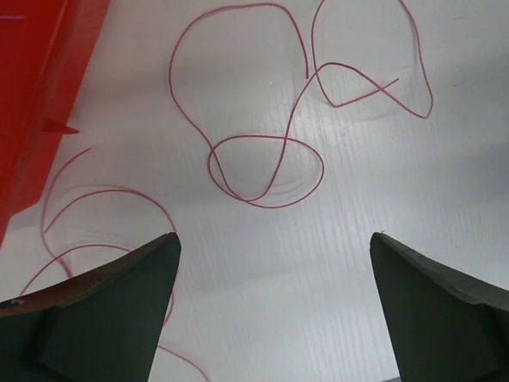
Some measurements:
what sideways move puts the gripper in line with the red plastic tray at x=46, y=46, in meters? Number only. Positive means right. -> -0.090
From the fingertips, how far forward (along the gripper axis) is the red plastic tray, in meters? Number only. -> 0.061
